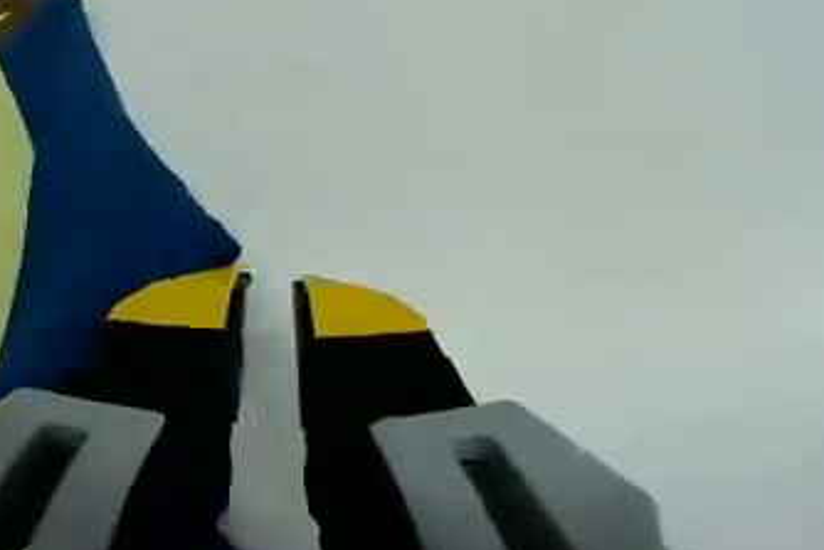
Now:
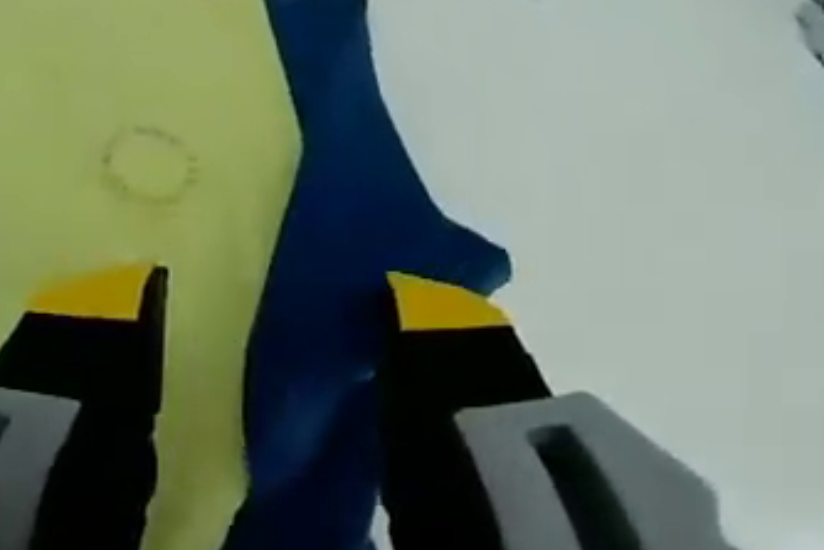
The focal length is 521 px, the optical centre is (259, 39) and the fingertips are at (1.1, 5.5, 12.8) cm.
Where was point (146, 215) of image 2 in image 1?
out of view
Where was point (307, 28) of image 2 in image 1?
[29, 56]
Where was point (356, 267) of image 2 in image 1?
[102, 250]
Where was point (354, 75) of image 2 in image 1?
[74, 73]
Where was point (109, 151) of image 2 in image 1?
out of view
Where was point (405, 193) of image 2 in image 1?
[135, 165]
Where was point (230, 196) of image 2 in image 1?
out of view
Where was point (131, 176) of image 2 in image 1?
out of view
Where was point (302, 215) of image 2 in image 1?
[40, 224]
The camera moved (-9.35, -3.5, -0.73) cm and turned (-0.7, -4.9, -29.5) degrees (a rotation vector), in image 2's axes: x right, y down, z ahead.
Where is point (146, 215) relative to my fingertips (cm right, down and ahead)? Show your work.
In image 1: out of view, so can't triangulate
Depth by eye ≈ 15.9 cm
Right of the camera ≈ -3.6 cm
Down from the camera ≈ 5.7 cm
From the fingertips = (right, down, depth) - fingertips = (-3.6, 5.7, 15.9) - (1.1, 5.5, 12.8) = (-4.7, 0.2, 3.1) cm
If I closed now, would that point be between the fingertips? no
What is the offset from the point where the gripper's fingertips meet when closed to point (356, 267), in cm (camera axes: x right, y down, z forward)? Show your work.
In image 1: (102, 250)
Lens distortion: too large to triangulate
Depth by eye ≈ 15.1 cm
Right of the camera ≈ 3.1 cm
Down from the camera ≈ 7.2 cm
From the fingertips = (right, down, depth) - fingertips = (3.1, 7.2, 15.1) - (1.1, 5.5, 12.8) = (2.0, 1.7, 2.3) cm
If I closed now, would that point be between the fingertips? no
